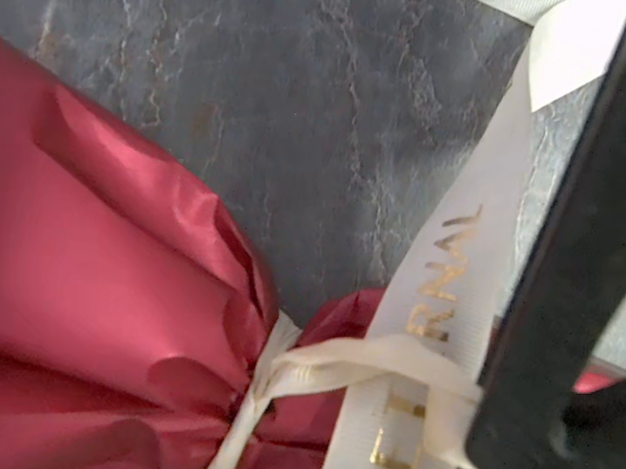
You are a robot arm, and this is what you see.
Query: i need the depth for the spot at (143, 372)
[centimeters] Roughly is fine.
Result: 12 cm
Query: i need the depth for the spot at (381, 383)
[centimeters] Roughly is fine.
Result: 12 cm
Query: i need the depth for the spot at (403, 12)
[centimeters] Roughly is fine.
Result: 19 cm
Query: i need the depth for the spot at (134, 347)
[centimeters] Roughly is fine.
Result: 12 cm
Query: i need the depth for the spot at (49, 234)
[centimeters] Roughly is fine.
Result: 12 cm
